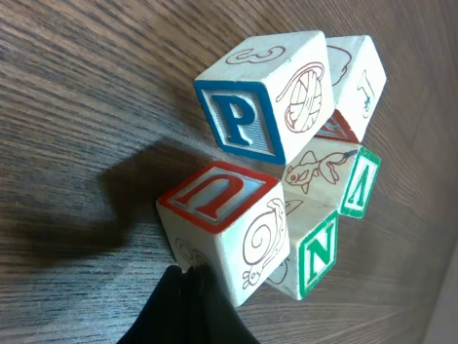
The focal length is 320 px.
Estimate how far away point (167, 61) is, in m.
0.095
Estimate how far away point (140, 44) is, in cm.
8.8
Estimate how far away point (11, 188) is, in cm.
7.5
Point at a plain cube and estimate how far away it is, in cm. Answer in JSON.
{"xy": [358, 72], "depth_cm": 11.2}
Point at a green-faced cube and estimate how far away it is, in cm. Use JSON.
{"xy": [331, 172], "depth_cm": 13.3}
